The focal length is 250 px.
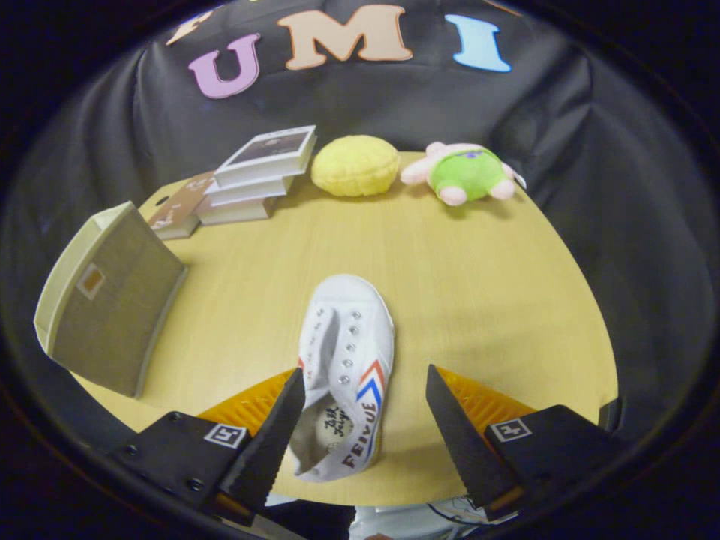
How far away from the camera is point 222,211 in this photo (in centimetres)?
41.5

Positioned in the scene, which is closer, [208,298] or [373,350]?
[373,350]

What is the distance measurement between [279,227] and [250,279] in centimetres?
12.9

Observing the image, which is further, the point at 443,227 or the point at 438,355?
the point at 443,227

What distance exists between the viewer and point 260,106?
0.581 metres

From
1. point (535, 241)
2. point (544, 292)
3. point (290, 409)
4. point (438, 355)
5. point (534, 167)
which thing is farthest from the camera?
point (534, 167)

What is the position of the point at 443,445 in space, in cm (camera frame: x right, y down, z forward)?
(7.8, 18.8, 16.4)

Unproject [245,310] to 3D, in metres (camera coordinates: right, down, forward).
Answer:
(-0.149, 0.058, 0.293)

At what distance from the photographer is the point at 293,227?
0.405 m

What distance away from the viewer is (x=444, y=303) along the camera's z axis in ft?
0.906

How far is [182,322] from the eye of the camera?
0.282 meters

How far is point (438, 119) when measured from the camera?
58.4cm

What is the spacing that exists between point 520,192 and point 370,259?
408mm

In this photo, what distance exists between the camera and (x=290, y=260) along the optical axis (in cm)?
34.9

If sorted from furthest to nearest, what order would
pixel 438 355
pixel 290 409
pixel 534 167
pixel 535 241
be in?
pixel 534 167 > pixel 535 241 > pixel 438 355 > pixel 290 409

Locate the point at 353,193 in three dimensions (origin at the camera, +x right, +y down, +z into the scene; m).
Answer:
(-0.012, -0.161, 0.430)

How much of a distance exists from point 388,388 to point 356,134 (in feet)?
2.538

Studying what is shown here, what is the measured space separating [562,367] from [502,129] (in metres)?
0.749

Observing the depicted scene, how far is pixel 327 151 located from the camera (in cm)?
40.9

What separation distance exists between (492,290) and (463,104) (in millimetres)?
656

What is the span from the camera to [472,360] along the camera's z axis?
0.222 m

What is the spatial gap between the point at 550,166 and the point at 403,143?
0.516m

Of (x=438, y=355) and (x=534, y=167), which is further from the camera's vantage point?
(x=534, y=167)
